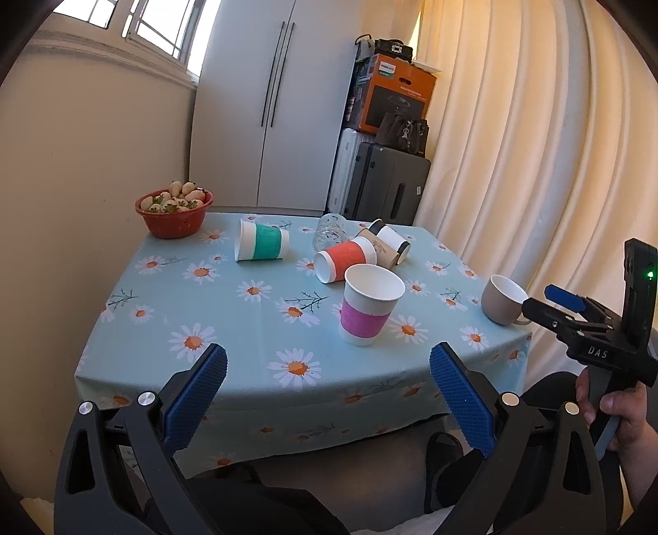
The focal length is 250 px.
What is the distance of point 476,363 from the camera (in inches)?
14.08

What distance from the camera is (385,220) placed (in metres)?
1.450

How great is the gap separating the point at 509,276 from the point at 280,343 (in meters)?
0.996

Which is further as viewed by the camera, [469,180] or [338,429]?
[469,180]

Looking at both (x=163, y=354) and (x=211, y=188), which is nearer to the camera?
(x=163, y=354)

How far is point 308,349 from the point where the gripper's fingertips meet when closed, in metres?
0.189

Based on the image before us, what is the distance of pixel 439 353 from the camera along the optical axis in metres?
0.103

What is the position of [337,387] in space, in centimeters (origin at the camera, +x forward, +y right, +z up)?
(27.3, 0.8, -12.8)

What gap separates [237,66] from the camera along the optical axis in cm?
111.4

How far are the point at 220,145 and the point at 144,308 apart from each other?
149.5cm

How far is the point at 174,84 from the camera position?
0.830 metres

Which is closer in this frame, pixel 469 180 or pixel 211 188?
pixel 469 180

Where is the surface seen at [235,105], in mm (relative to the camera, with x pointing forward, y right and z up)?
(1273, -606, 1084)

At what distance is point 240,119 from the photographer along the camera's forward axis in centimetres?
134.3

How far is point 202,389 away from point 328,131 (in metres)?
1.783

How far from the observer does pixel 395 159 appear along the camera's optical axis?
1247 mm

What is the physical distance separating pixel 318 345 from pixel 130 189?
0.973 meters

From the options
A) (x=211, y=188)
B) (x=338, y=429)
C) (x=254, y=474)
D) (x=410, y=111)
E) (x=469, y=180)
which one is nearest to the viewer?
(x=338, y=429)

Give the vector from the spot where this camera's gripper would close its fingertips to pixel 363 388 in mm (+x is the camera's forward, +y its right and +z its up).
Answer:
(157, 41, -103)

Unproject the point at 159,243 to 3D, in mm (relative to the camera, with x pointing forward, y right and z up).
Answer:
(438, -353, 66)

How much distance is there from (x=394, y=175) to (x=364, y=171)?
0.182 m

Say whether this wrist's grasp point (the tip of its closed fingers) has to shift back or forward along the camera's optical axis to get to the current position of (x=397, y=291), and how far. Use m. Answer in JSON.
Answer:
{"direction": "forward", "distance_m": 0.165}

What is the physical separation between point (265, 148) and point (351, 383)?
5.330 feet

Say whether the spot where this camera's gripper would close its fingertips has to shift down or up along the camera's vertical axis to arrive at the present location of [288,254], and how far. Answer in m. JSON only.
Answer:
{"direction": "up", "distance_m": 0.076}

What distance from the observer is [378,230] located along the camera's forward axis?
21.11 inches

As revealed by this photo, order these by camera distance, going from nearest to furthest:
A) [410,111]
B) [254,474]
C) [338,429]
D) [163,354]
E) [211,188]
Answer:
[163,354]
[338,429]
[254,474]
[410,111]
[211,188]

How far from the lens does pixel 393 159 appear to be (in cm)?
124.2
